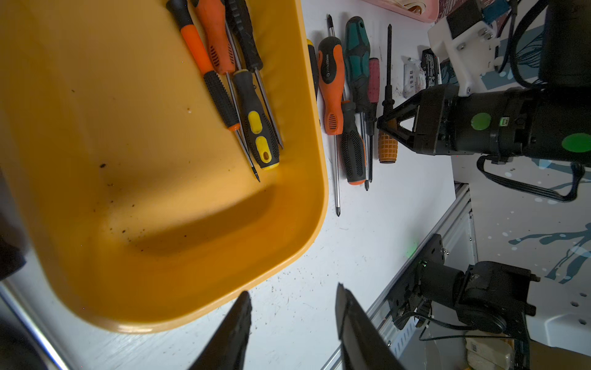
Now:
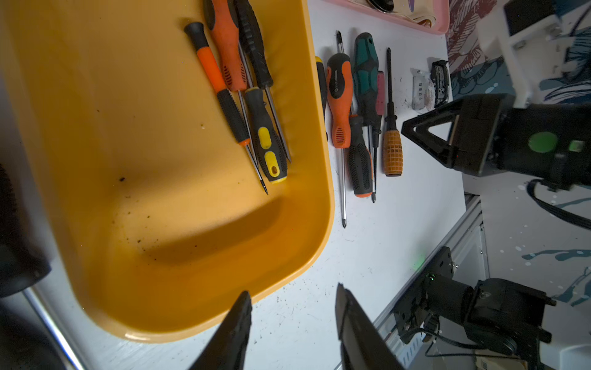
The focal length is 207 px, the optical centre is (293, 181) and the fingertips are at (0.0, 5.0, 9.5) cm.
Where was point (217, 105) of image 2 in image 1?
[204, 88]
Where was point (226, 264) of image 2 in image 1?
[218, 253]
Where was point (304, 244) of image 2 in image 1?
[297, 233]
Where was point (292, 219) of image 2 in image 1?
[285, 207]
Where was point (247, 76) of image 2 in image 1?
[235, 57]
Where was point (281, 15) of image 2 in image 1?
out of view
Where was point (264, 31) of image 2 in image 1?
[252, 11]
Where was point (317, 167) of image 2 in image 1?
[310, 153]
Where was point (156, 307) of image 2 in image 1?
[144, 297]
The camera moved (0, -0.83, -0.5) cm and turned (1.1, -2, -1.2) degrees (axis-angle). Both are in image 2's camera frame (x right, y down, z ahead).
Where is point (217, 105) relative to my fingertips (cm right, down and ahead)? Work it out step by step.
Match in image 1: (204, 88)
Lens distortion: small, but non-square pixels can throw off triangulation
Depth by eye ≈ 18.4 cm
Right of the camera ≈ -6.8 cm
Down from the camera ≈ -6.3 cm
Offset = (right, down, depth) - fingertips = (-6.8, -6.3, 18.4) - (0.0, 5.0, 9.5) = (-6.8, -11.3, 8.9) cm
Is that point where the fingertips would close? no
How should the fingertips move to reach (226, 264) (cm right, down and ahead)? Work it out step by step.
Match in image 1: (218, 253)
Lens distortion: small
Corrected for the turn = (218, 253) rotated by (-1.1, 2, 1.2) degrees = (224, 255)
Parallax in y = 255 - 264 = -9 px, too small to triangulate
Depth by eye ≈ 17.7 cm
Right of the camera ≈ -5.7 cm
Down from the camera ≈ 6.6 cm
Offset = (right, down, depth) - fingertips = (-5.7, 6.6, 17.7) - (0.0, 5.0, 9.5) = (-5.7, 1.6, 8.2) cm
Is that point where the fingertips would close? no
